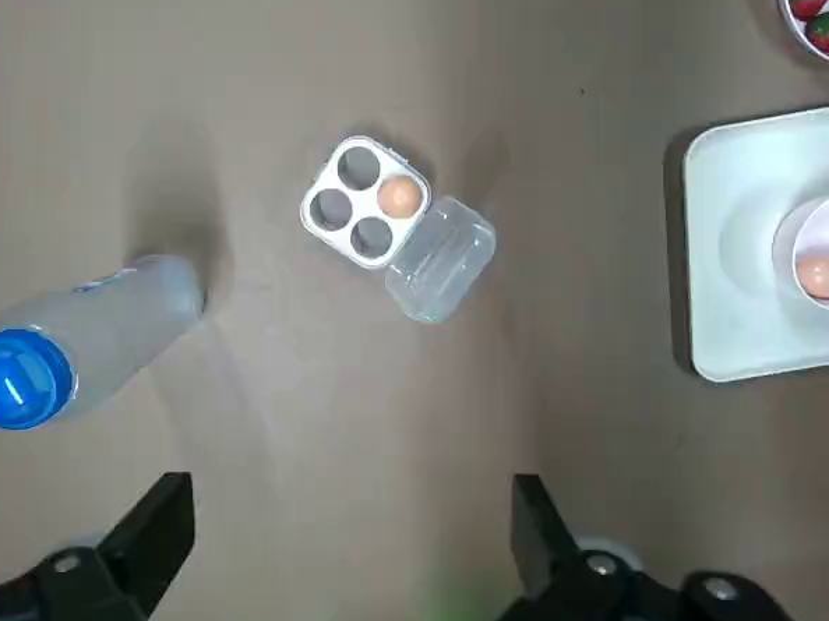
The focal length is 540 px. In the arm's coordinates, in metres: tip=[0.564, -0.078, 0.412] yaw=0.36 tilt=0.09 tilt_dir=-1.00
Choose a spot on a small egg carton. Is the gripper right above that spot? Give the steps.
Small egg carton: pixel (341, 208)
Spot straight below the gripper: (375, 270)
Offset right in the image ≈ -0.032 m
Offset up in the image ≈ 0.065 m
Image right, in the arm's axes = (cos(yaw), sin(yaw)) = (cos(0.36), sin(0.36)) = (0.936, 0.352)
Image up, in the arm's axes = (-sin(yaw), cos(yaw)) = (-0.352, 0.936)
Move = offset right × image right + offset up × image up = -0.032 × (0.936, 0.352) + 0.065 × (-0.352, 0.936) = (-0.053, 0.050) m
New position = tip + move = (0.564, -0.078) + (-0.053, 0.050) = (0.511, -0.028) m
Length of the move = √((-0.053)² + 0.050²) = 0.073 m
Lined up (within 0.02 m)? 0.073 ≥ 0.02, so no
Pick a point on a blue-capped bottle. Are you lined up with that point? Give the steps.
Blue-capped bottle: pixel (62, 350)
Spot straight below the gripper: (375, 270)
Offset right in the image ≈ -0.194 m
Offset up in the image ≈ -0.015 m
Image right, in the arm's axes = (cos(yaw), sin(yaw)) = (cos(0.36), sin(0.36)) = (0.936, 0.352)
Image up, in the arm's axes = (-sin(yaw), cos(yaw)) = (-0.352, 0.936)
Move = offset right × image right + offset up × image up = -0.194 × (0.936, 0.352) + (-0.015) × (-0.352, 0.936) = (-0.176, -0.082) m
New position = tip + move = (0.564, -0.078) + (-0.176, -0.082) = (0.388, -0.160) m
Length of the move = √((-0.176)² + (-0.082)²) = 0.194 m
Lined up (within 0.02 m)? 0.194 ≥ 0.02, so no
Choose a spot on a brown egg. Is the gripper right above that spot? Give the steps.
Brown egg: pixel (399, 197)
Spot straight below the gripper: (375, 270)
Offset right in the image ≈ 0.024 m
Offset up in the image ≈ 0.075 m
Image right, in the arm's axes = (cos(yaw), sin(yaw)) = (cos(0.36), sin(0.36)) = (0.936, 0.352)
Image up, in the arm's axes = (-sin(yaw), cos(yaw)) = (-0.352, 0.936)
Move = offset right × image right + offset up × image up = 0.024 × (0.936, 0.352) + 0.075 × (-0.352, 0.936) = (-0.004, 0.079) m
New position = tip + move = (0.564, -0.078) + (-0.004, 0.079) = (0.560, 0.001) m
Length of the move = √((-0.004)² + 0.079²) = 0.079 m
Lined up (within 0.02 m)? 0.079 ≥ 0.02, so no
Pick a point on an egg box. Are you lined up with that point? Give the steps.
Egg box: pixel (380, 218)
Spot straight below the gripper: (375, 270)
Offset right in the image ≈ 0.006 m
Offset up in the image ≈ 0.055 m
Image right, in the arm's axes = (cos(yaw), sin(yaw)) = (cos(0.36), sin(0.36)) = (0.936, 0.352)
Image up, in the arm's axes = (-sin(yaw), cos(yaw)) = (-0.352, 0.936)
Move = offset right × image right + offset up × image up = 0.006 × (0.936, 0.352) + 0.055 × (-0.352, 0.936) = (-0.014, 0.054) m
New position = tip + move = (0.564, -0.078) + (-0.014, 0.054) = (0.550, -0.024) m
Length of the move = √((-0.014)² + 0.054²) = 0.056 m
Lined up (within 0.02 m)? 0.056 ≥ 0.02, so no
